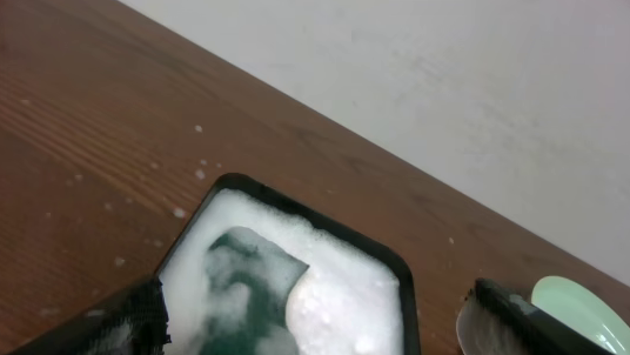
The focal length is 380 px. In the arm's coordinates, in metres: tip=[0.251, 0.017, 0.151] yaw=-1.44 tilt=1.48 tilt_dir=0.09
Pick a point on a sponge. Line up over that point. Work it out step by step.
Sponge: pixel (248, 302)
Going straight down, the gripper lands: below the picture
Offset right in the picture ~ 0.021 m
Offset up in the picture ~ 0.094 m
Picture right, in the arm's axes = (cos(yaw), sin(yaw)) = (cos(-1.44), sin(-1.44)) = (0.130, -0.991)
Picture up, in the arm's axes = (-sin(yaw), cos(yaw)) = (0.991, 0.130)
Move = offset right * picture right + offset up * picture up = 0.021 * (0.130, -0.991) + 0.094 * (0.991, 0.130) = (0.096, -0.009) m
Goal = tip + move = (0.251, 0.017) + (0.096, -0.009) = (0.347, 0.008) m
Distance to move = sqrt(0.096**2 + (-0.009)**2) = 0.096 m
Lined up to begin with (within 0.02 m)? 0.096 >= 0.02, so no
